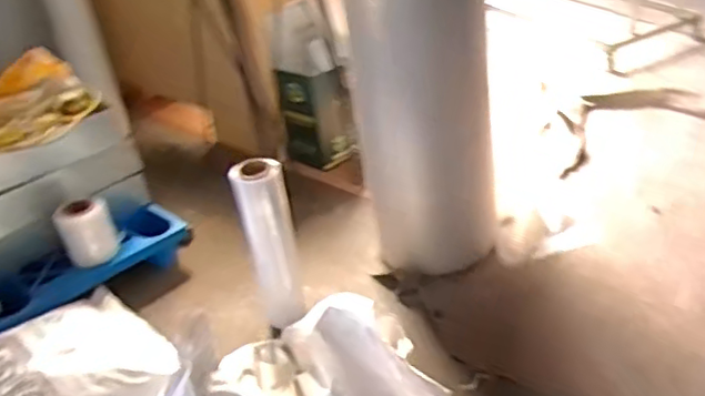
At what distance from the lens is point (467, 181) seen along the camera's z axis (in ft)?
6.511

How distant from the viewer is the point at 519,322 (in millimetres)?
1891

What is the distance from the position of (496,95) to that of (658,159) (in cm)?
80.5

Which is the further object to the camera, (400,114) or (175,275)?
(175,275)

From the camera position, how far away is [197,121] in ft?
8.851

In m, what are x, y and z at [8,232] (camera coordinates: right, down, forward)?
(-0.914, 0.085, 2.077)

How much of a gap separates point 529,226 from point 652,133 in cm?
78.9

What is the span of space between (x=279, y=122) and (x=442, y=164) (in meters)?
0.823

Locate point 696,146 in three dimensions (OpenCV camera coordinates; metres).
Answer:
(1.339, -0.196, 2.342)

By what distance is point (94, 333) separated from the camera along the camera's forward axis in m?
1.838

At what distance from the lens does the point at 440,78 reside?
1.848 meters

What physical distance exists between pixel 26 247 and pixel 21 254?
0.021 metres

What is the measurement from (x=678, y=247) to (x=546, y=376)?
68.7 centimetres

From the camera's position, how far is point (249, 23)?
7.816 feet

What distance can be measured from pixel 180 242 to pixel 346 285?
1.833ft

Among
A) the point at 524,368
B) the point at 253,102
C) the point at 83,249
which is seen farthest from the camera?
the point at 253,102

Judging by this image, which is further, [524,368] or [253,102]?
[253,102]

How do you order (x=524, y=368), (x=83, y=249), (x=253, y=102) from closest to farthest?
1. (x=524, y=368)
2. (x=83, y=249)
3. (x=253, y=102)

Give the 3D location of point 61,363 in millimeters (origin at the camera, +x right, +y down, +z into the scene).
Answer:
(-653, 380, 1757)

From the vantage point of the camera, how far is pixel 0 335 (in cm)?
187.8

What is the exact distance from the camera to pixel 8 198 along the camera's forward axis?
2.032m

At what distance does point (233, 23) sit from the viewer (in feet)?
7.859

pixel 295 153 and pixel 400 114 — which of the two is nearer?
pixel 400 114
